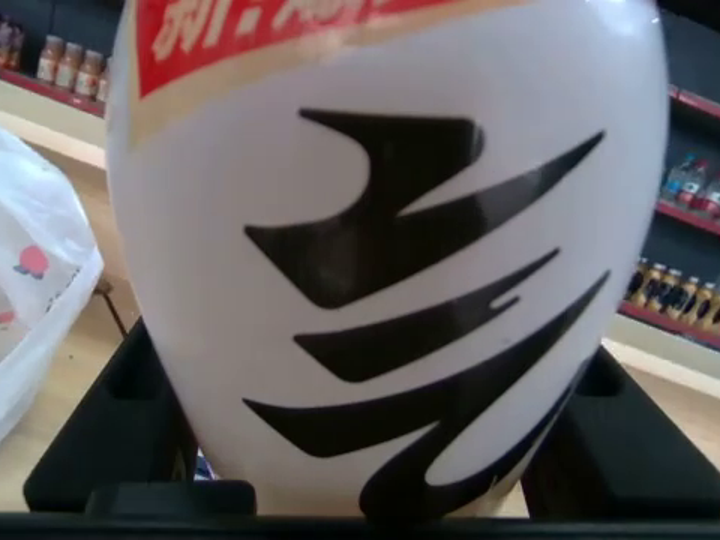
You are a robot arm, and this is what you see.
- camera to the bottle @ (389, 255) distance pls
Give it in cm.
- 5.3 cm
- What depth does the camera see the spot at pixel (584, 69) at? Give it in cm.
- 5.0 cm
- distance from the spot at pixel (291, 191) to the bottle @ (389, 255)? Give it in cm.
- 1.2 cm
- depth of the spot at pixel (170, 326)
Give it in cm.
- 6.4 cm
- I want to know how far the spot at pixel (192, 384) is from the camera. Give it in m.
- 0.068 m
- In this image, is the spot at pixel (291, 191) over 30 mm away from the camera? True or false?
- true
